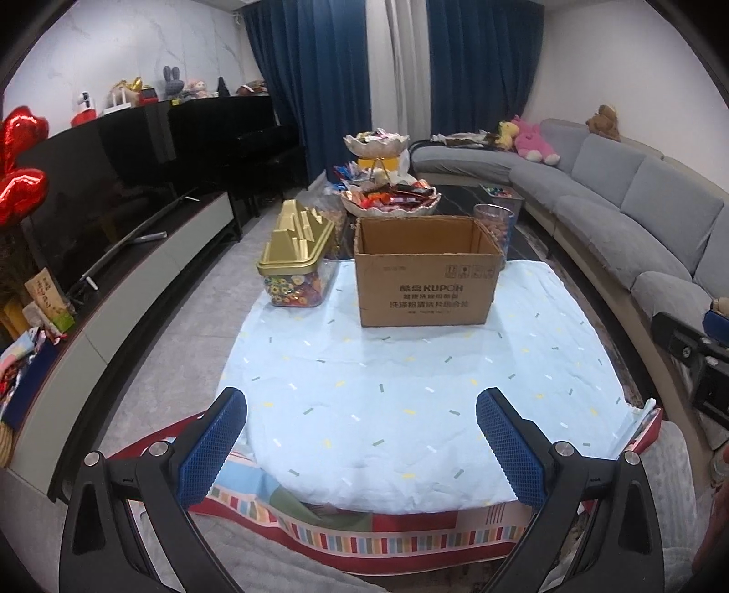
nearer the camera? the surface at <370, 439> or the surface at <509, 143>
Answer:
The surface at <370, 439>
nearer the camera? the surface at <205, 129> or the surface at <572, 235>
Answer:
The surface at <572, 235>
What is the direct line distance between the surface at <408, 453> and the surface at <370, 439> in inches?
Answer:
2.2 in
